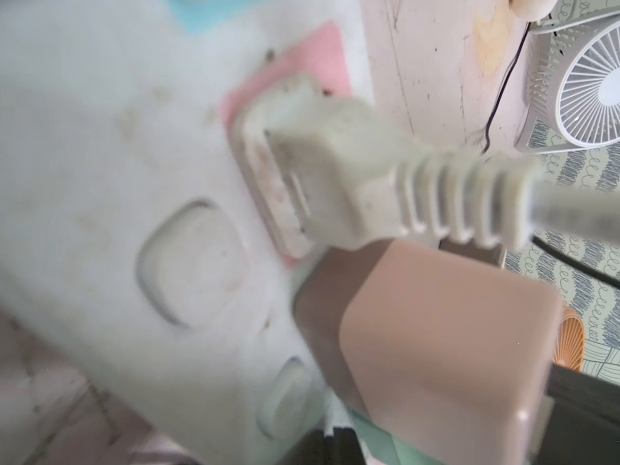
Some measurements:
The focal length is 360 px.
**Question:** depth of point (274, 270)
**Answer:** 7.3 cm

**Question:** Compared with point (549, 90), is point (28, 408) farther from the camera?
**Answer:** no

**Question:** I want to know how far point (158, 119) is from the camera.
**Answer:** 4.9 cm

**Question:** Range to point (311, 429)?
**Answer:** 9.1 cm

**Question:** I want to know how far point (560, 88) is from the camera.
**Answer:** 37.2 cm

**Question:** Checking: how far is point (51, 452) from my camera right now?
**Answer:** 7.3 cm

**Question:** Between point (28, 408) and point (311, 429), how far is it?
**Answer:** 6.0 cm

